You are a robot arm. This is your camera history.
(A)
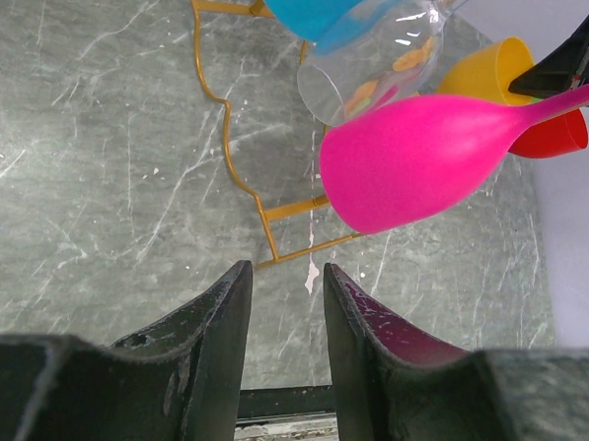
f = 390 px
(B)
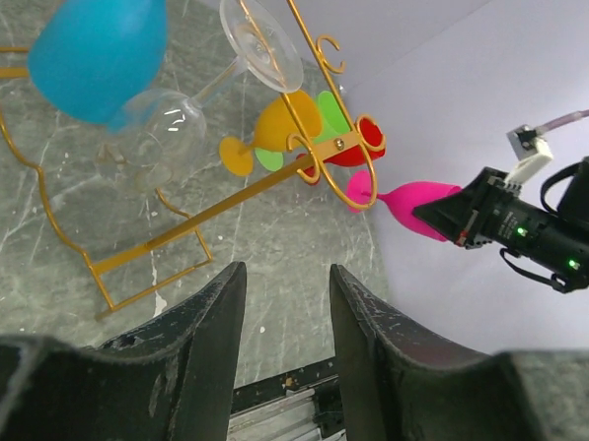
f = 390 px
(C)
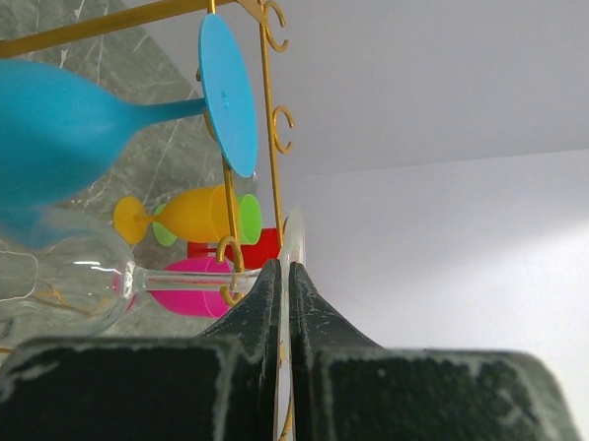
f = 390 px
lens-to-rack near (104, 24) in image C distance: 255 millimeters.
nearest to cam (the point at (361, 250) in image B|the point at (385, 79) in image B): The point at (361, 250) in image B.
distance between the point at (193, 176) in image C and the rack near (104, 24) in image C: 531 millimeters.
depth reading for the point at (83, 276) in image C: 177 millimeters.
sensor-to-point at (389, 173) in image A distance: 228 millimeters.
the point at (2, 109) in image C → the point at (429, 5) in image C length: 579 millimeters.
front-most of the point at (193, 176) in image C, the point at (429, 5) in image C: The point at (429, 5) in image C.
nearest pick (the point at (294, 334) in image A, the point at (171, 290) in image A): The point at (171, 290) in image A.
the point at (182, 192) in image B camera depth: 578 millimeters.
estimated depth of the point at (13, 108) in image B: 442 millimeters.
